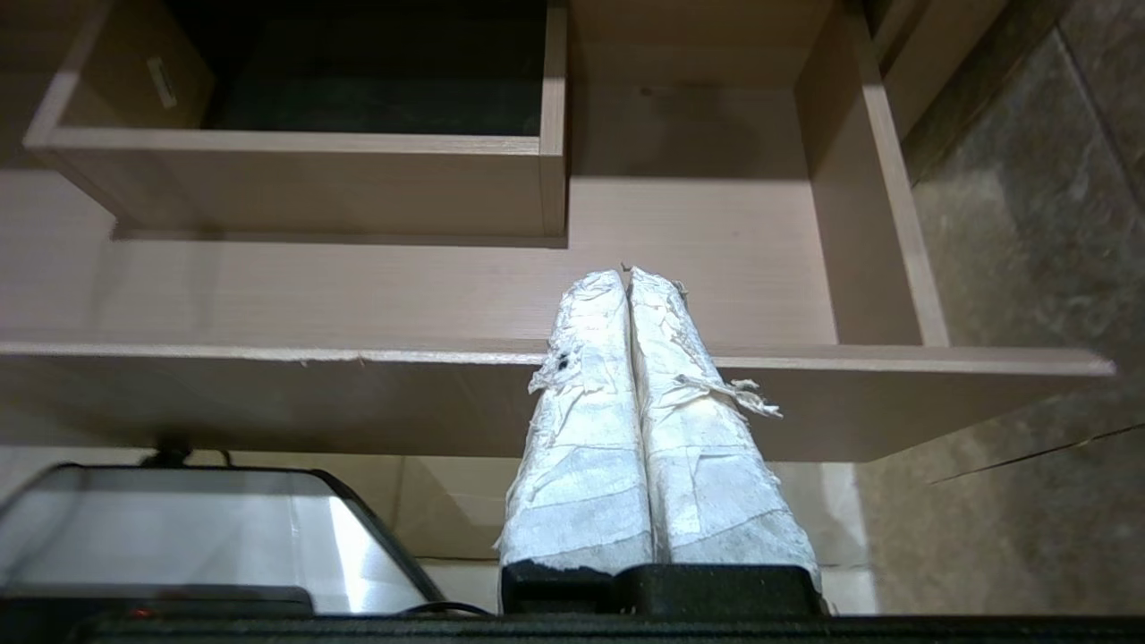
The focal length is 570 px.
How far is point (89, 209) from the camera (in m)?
0.51
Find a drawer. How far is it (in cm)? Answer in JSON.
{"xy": [343, 117], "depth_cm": 56.5}
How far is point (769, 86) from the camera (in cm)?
57.2
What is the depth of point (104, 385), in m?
0.33
